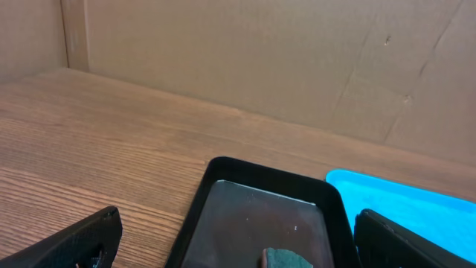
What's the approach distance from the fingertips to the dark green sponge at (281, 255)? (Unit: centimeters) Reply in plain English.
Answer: Measured along the approach axis, the fingertips are short of the dark green sponge at (281, 255) by 9.6 centimeters.
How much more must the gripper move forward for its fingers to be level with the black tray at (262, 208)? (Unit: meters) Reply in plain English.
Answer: Measured along the approach axis, the fingertips are short of the black tray at (262, 208) by 0.188 meters.
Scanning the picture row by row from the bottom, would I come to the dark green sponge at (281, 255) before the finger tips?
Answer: Yes.
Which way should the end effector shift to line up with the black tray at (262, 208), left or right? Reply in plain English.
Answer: Aligning the TCP with the black tray at (262, 208) requires a shift to the right.
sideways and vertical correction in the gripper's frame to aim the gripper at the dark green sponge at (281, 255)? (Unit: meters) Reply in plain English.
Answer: To center the dark green sponge at (281, 255) on the tool axis, the gripper moves 0.044 meters right and 0.148 meters down.
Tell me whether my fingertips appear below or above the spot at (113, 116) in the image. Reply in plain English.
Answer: In the image, the fingertips are below the spot at (113, 116).
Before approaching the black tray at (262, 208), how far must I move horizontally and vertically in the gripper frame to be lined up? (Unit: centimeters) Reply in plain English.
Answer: To center the black tray at (262, 208) on the tool axis, the gripper moves 3.3 centimeters right and 16.9 centimeters down.
